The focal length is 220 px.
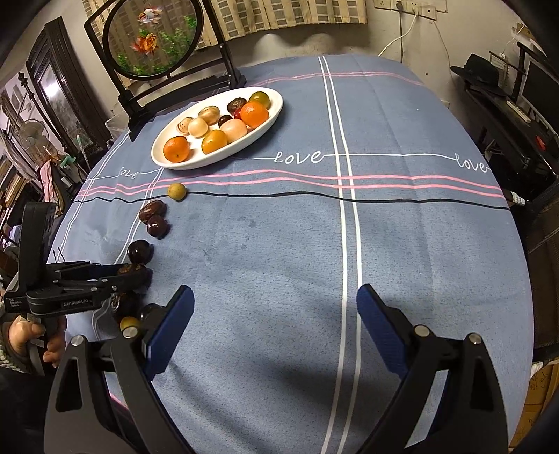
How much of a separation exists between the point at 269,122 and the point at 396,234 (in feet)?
0.743

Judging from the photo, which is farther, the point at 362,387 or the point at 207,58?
the point at 207,58

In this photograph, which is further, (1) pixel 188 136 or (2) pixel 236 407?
(1) pixel 188 136

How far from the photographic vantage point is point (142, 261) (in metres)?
0.235

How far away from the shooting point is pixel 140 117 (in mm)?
508

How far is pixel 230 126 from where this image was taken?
0.981 ft

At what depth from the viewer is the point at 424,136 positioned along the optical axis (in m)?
0.234

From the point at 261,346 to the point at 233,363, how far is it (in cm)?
3.1

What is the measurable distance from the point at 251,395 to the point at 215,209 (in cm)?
21.1

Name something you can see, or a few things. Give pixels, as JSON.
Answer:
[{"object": "round framed goldfish screen", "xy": [153, 38]}, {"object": "black cord", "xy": [349, 199]}]

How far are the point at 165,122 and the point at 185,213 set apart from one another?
0.376 metres

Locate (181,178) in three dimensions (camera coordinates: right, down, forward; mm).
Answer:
(-152, -78, 313)

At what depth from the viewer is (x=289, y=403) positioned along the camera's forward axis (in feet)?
0.424

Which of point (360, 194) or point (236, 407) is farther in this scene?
point (360, 194)

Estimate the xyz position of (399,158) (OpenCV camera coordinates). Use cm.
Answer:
(15.1, -8.7, 22.5)

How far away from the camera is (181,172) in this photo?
0.324 meters

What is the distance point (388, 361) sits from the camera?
68 mm

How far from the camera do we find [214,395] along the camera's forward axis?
142 mm
